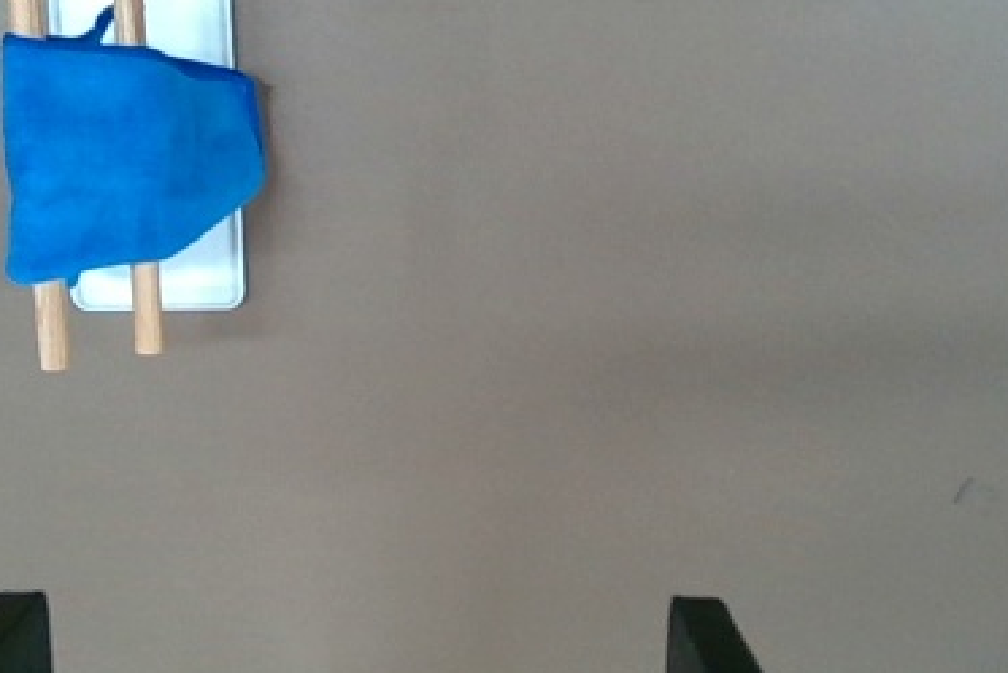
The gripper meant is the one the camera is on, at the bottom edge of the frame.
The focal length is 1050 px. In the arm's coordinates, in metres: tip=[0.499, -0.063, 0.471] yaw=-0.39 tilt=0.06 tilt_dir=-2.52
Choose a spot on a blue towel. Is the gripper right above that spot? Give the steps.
Blue towel: at (131, 144)
Going straight down, the gripper lands at: (435, 257)
Error right in the picture ≈ -0.146 m
Error up in the picture ≈ 0.073 m
Picture right, in the arm's axes = (cos(yaw), sin(yaw)) = (cos(-0.39), sin(-0.39)) = (0.925, -0.380)
Picture up, in the arm's axes = (-sin(yaw), cos(yaw)) = (0.380, 0.925)
Move = error right × picture right + error up × picture up = -0.146 × (0.925, -0.380) + 0.073 × (0.380, 0.925) = (-0.107, 0.123) m
New position = tip + move = (0.499, -0.063) + (-0.107, 0.123) = (0.392, 0.060) m
Length of the move = √((-0.107)² + 0.123²) = 0.163 m
Lined up (within 0.02 m)? 0.163 ≥ 0.02, so no
